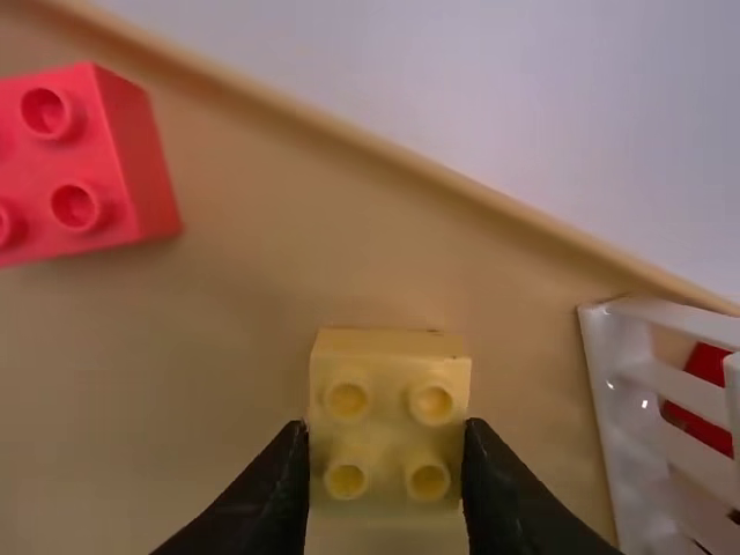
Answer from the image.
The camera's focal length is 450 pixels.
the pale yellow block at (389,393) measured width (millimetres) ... 31
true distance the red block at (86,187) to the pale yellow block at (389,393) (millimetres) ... 68
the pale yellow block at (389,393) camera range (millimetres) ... 91
